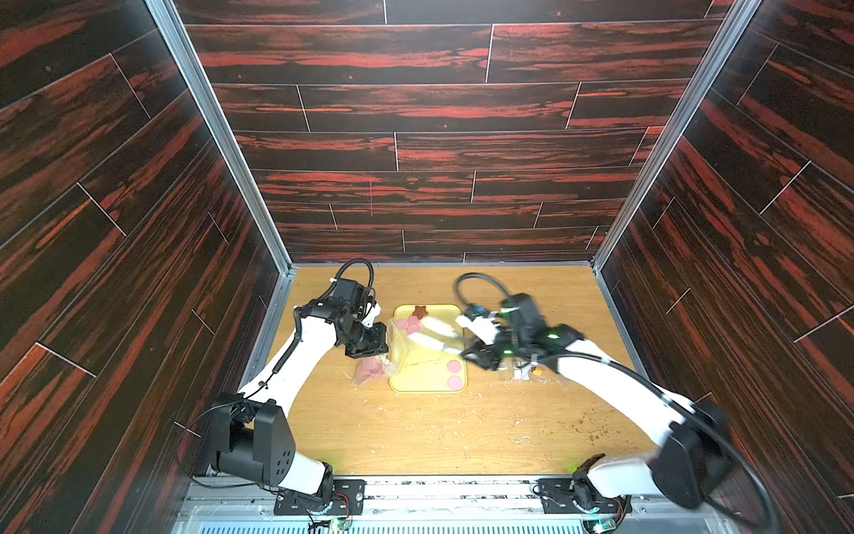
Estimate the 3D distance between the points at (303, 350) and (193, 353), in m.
0.447
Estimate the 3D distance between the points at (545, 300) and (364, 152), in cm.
74.5
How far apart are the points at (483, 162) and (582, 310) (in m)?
0.584
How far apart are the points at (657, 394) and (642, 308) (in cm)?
65.1
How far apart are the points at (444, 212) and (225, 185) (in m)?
0.637
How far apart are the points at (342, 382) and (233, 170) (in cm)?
67.6
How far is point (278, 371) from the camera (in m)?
0.478
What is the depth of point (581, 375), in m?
0.534
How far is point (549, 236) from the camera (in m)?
1.146
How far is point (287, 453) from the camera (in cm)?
46.4
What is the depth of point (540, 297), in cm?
112.3
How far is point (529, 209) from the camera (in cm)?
105.7
